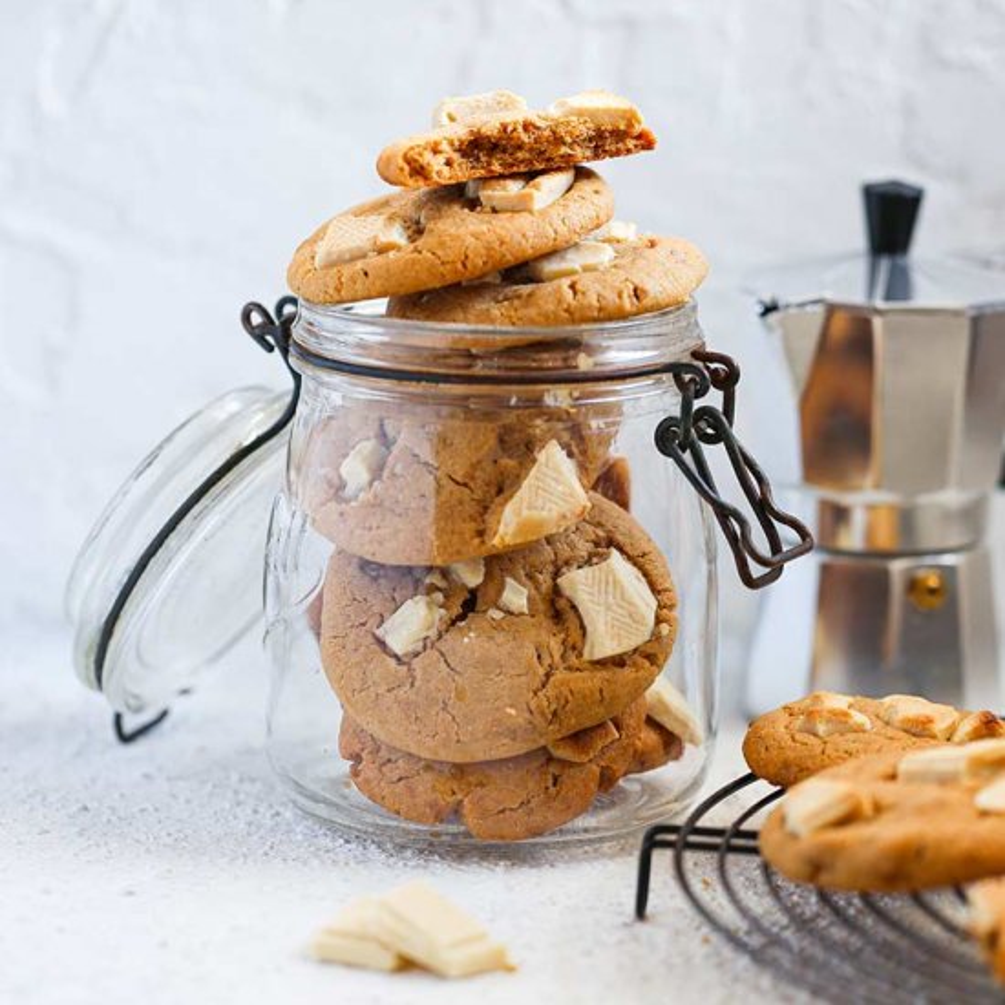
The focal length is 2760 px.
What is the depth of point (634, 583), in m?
0.636
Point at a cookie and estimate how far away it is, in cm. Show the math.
Pixel: (501, 640)
Edges: (329, 677), (673, 603)
Apparent size = sqrt((673 - 329)**2 + (677 - 603)**2) = 352 px
Physical size ~ 8.0 cm
Distance from the camera = focal length * physical size / apparent size = 2760 * 8.0 / 352 = 62.7 cm
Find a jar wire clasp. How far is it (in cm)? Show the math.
Pixel: (740, 461)
Edges: (684, 364), (775, 578)
Apparent size = sqrt((775 - 684)**2 + (578 - 364)**2) = 233 px
Physical size ~ 5.3 cm
Distance from the camera = focal length * physical size / apparent size = 2760 * 5.3 / 233 = 62.8 cm
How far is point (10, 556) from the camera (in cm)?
89.8
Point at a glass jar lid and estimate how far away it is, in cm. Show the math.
Pixel: (179, 556)
Edges: (117, 728), (260, 388)
Apparent size = sqrt((260 - 117)**2 + (728 - 388)**2) = 369 px
Physical size ~ 9.3 cm
Distance from the camera = focal length * physical size / apparent size = 2760 * 9.3 / 369 = 69.6 cm
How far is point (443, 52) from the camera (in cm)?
85.3
